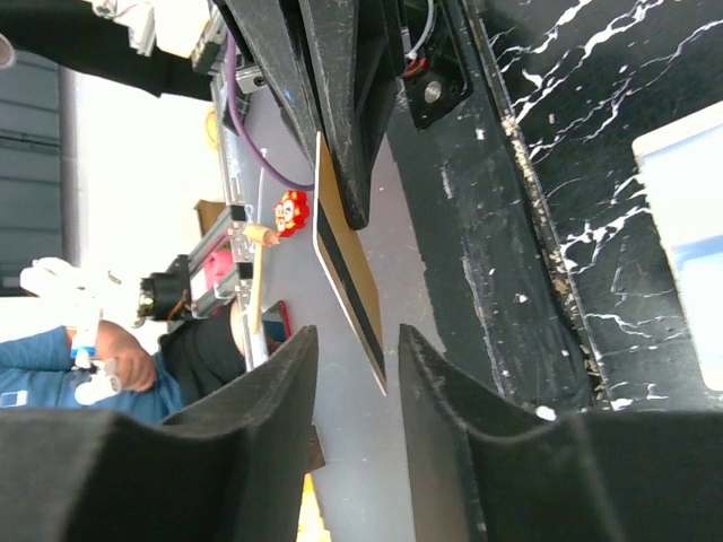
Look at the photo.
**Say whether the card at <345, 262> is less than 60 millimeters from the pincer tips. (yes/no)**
Yes

